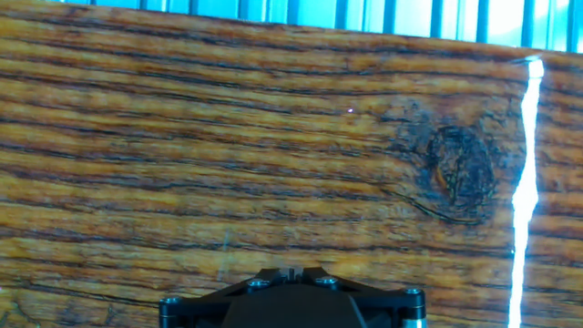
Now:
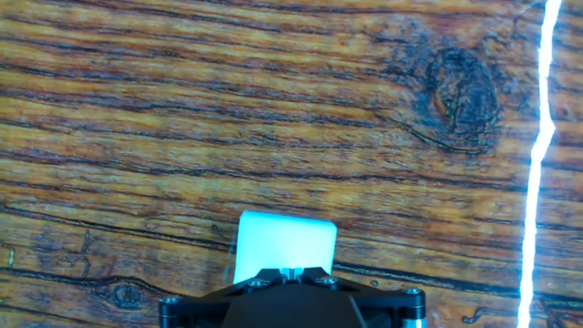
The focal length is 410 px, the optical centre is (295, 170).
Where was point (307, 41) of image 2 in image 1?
[316, 121]
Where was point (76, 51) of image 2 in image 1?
[96, 134]
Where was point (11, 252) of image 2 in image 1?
[37, 326]
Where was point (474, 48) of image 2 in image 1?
[472, 126]
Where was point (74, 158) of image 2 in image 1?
[96, 236]
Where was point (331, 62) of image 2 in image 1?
[339, 140]
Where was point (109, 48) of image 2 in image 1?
[129, 131]
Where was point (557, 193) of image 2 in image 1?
[548, 259]
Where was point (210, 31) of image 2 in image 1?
[226, 113]
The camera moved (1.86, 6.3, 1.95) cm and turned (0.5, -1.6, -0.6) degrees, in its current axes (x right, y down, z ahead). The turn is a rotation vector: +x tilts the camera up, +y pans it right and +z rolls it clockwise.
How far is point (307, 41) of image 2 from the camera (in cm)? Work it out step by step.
Same point in image 1: (316, 121)
Lens distortion: small
Without the rotation = (316, 121) rotated by (-0.5, 1.6, 0.6) degrees = (328, 125)
Shift in y = 125 - 41 = 84 px
Pixels from centre = 125 - 170 = -45 px
Depth = (focal length × move down - pixels from centre × move ahead) / shift = (410 × 6.3 - (-45) × 1.95) / 84 = (2583 - (-87.75)) / 84 = 2670.75 / 84 = 31.8 cm
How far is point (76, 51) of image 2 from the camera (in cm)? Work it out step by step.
Same point in image 1: (96, 134)
Lens distortion: small
Without the rotation = (96, 134) rotated by (-0.5, 1.6, 0.6) degrees = (110, 136)
Shift in y = 136 - 51 = 85 px
Pixels from centre = 136 - 170 = -34 px
Depth = (focal length × move down - pixels from centre × move ahead) / shift = (410 × 6.3 - (-34) × 1.95) / 85 = (2583 - (-66.3)) / 85 = 2649.3 / 85 = 31.2 cm
